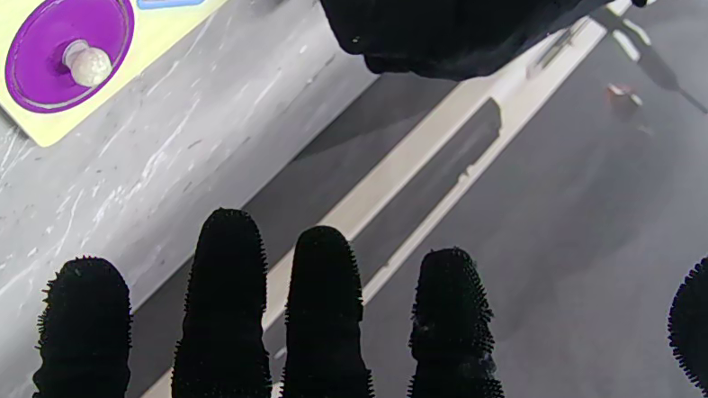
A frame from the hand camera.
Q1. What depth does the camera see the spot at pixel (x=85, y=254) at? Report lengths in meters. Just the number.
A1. 0.28

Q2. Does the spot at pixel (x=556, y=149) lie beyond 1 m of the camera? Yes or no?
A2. No

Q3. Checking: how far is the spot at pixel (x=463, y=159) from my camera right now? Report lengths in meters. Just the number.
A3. 0.63

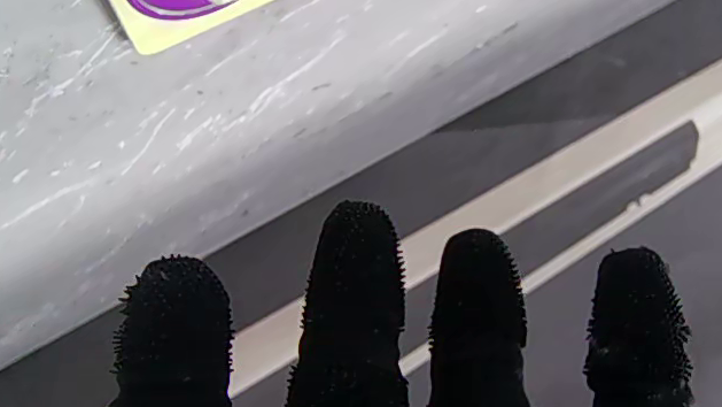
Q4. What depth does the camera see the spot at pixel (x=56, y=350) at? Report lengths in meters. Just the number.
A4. 0.46

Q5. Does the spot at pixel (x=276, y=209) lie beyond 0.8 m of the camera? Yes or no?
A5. No

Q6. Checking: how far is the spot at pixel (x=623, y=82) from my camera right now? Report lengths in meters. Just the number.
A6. 0.61

